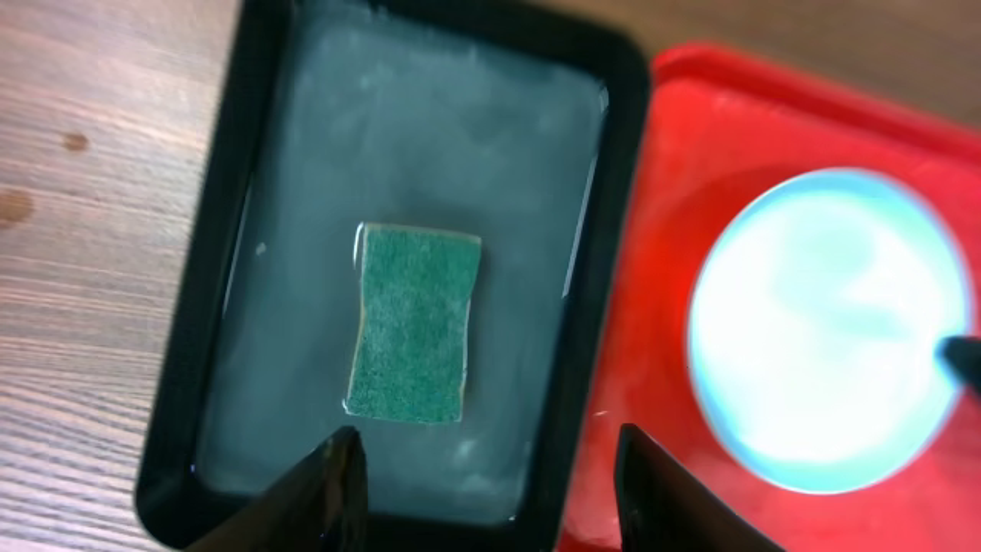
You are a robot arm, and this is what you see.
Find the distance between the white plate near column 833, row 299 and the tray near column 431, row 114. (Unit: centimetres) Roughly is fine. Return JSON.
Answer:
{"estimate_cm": 26}
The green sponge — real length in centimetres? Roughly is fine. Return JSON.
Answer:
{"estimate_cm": 9}
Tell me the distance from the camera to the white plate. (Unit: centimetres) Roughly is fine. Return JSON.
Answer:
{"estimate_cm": 30}
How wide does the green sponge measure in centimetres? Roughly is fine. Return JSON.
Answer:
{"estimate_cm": 5}
